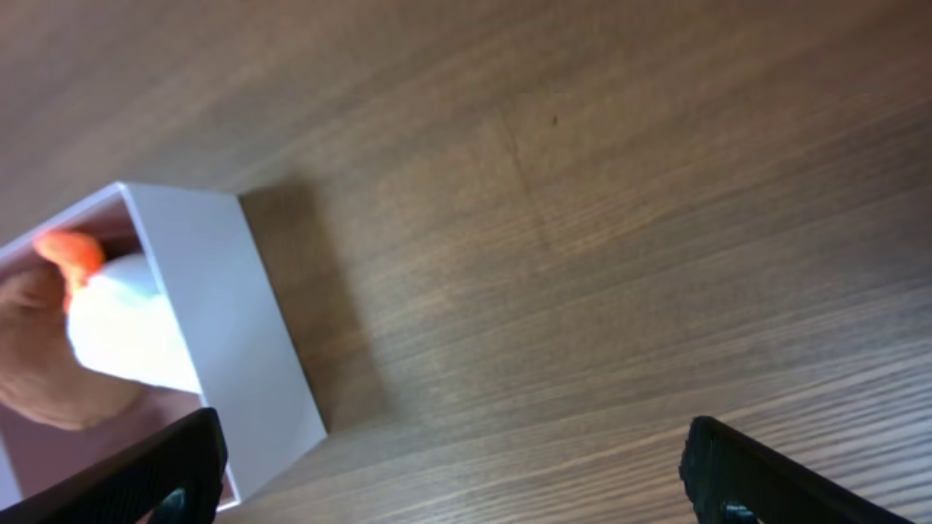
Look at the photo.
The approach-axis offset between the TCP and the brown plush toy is 0.162 meters.
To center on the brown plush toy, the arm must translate left.
